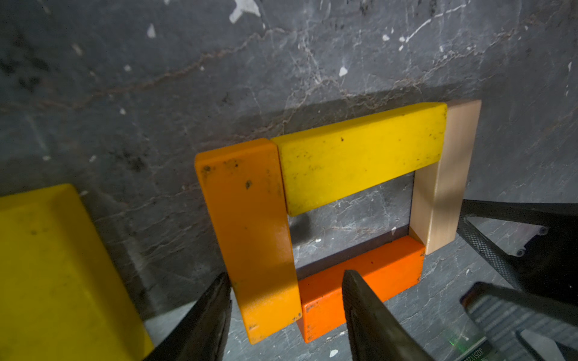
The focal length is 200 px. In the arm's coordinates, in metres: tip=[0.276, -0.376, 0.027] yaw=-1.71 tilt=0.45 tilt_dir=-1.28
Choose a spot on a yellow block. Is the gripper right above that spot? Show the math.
Yellow block: pixel (344, 157)
Going straight down, the gripper lands at: (288, 286)
Offset right in the picture ≈ 0.024 m
Offset up in the picture ≈ 0.057 m
Picture right, in the arm's axes = (cos(yaw), sin(yaw)) = (cos(-1.71), sin(-1.71)) = (-0.139, -0.990)
Picture up, in the arm's axes = (-sin(yaw), cos(yaw)) = (0.990, -0.139)
Move = offset right × picture right + offset up × picture up = 0.024 × (-0.139, -0.990) + 0.057 × (0.990, -0.139) = (0.053, -0.032) m
New position = tip + move = (0.276, -0.376) + (0.053, -0.032) = (0.329, -0.408) m
Distance to move = √(0.053² + (-0.032)²) = 0.062 m
Lined up (within 0.02 m)? 0.062 ≥ 0.02, so no
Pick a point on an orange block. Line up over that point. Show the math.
Orange block: pixel (239, 169)
Going straight down, the gripper lands at: (288, 286)
Offset right in the picture ≈ -0.019 m
Offset up in the picture ≈ 0.056 m
Picture right, in the arm's axes = (cos(yaw), sin(yaw)) = (cos(-1.71), sin(-1.71)) = (-0.139, -0.990)
Picture up, in the arm's axes = (-sin(yaw), cos(yaw)) = (0.990, -0.139)
Move = offset right × picture right + offset up × picture up = -0.019 × (-0.139, -0.990) + 0.056 × (0.990, -0.139) = (0.058, 0.011) m
New position = tip + move = (0.276, -0.376) + (0.058, 0.011) = (0.334, -0.365) m
Distance to move = √(0.058² + 0.011²) = 0.059 m
Lined up already (within 0.02 m)? 0.059 ≥ 0.02, so no
